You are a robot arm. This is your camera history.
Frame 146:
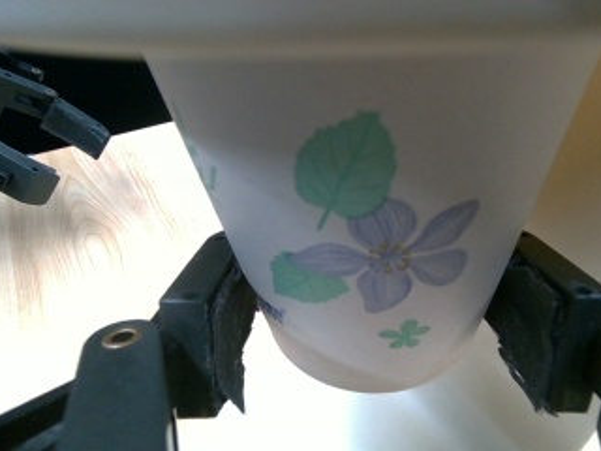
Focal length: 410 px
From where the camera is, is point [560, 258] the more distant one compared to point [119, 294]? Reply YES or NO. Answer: NO.
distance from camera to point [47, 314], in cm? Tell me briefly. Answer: Roughly 24.1 cm from the viewpoint.
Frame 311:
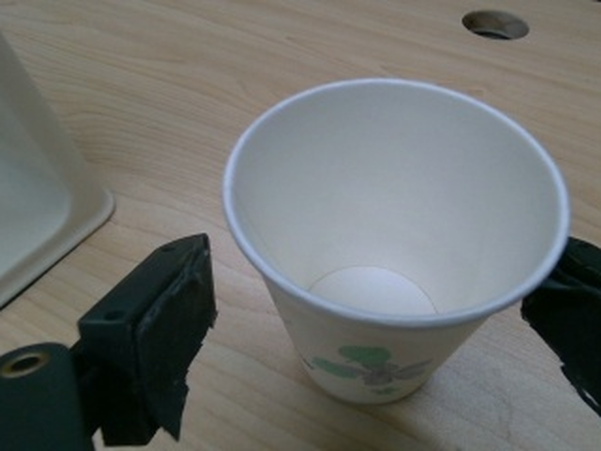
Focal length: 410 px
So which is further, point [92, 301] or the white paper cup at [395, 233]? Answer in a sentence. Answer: Point [92, 301] is further.
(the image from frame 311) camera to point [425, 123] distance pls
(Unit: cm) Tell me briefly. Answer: Depth: 9.5 cm.
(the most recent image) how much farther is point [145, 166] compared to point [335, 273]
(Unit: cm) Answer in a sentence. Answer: That's about 7.1 cm.
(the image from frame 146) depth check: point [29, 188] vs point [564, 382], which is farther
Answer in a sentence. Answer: My answer is point [29, 188].
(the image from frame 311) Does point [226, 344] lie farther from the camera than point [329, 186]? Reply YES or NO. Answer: YES.
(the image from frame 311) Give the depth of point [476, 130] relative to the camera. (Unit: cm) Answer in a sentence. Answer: I'd say 8.8 cm.
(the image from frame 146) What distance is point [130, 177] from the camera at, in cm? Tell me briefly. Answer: Roughly 36.3 cm from the viewpoint.
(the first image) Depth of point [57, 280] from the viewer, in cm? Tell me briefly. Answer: Somewhere near 26.3 cm.
